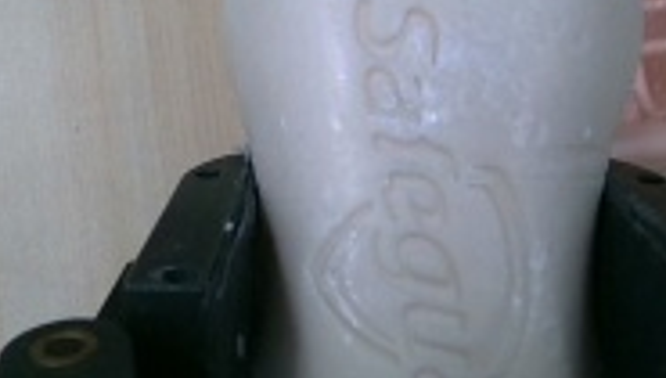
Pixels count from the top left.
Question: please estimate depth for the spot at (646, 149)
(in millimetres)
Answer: Looks like 156 mm.

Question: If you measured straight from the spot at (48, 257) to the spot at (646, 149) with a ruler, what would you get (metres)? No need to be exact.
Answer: Estimated: 0.13 m.

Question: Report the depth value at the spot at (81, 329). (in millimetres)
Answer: The spot at (81, 329) sits about 68 mm away.

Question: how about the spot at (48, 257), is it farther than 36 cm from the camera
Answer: No

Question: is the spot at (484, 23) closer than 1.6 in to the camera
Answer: No

